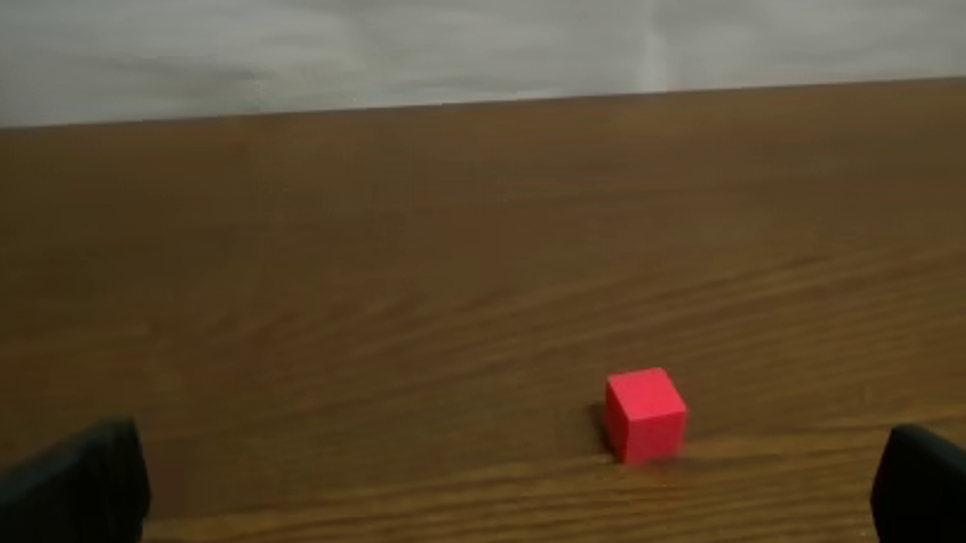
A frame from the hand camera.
Query: Which way does the red cube near (646, 417) need to move, left or right, to be horizontally centred in the photo?
Result: Left
Query: is the red cube near (646, 417) narrow enough for a gripper opening of 5.4 centimetres?
Result: Yes
